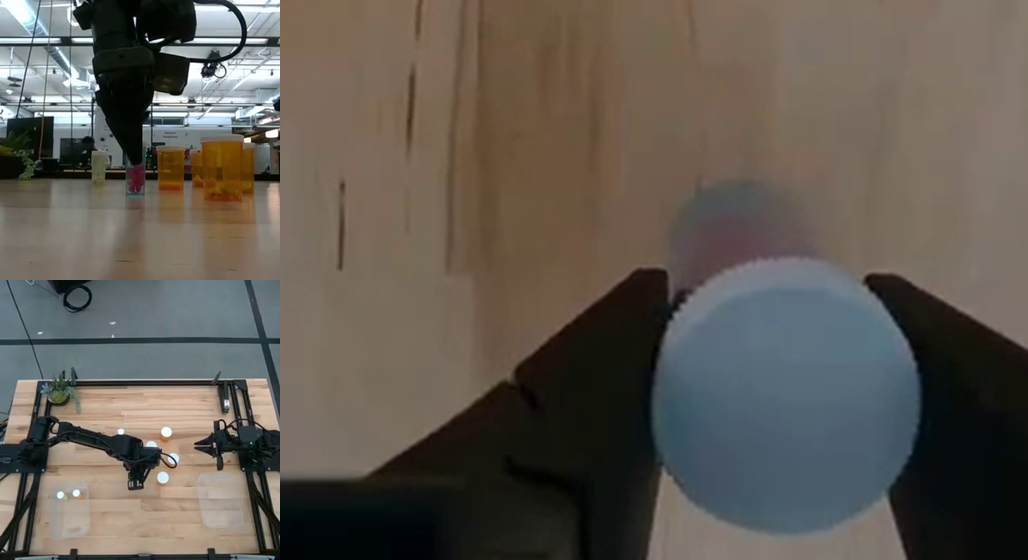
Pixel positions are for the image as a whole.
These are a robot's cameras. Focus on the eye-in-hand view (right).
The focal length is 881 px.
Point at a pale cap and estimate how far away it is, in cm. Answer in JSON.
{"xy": [782, 398], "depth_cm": 8.1}
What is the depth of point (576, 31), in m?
0.142
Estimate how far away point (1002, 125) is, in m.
0.152
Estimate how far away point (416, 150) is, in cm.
14.2
